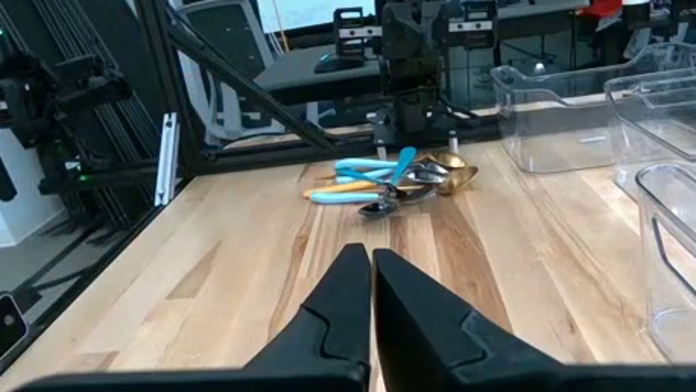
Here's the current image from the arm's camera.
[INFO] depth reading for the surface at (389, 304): 8.5cm
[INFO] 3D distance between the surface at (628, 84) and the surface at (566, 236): 20.3cm
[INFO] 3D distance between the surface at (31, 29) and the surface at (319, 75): 221.7cm
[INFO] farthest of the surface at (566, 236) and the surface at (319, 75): The surface at (319, 75)
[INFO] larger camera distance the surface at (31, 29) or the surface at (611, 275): The surface at (31, 29)
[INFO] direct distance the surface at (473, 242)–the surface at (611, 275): 12.2cm
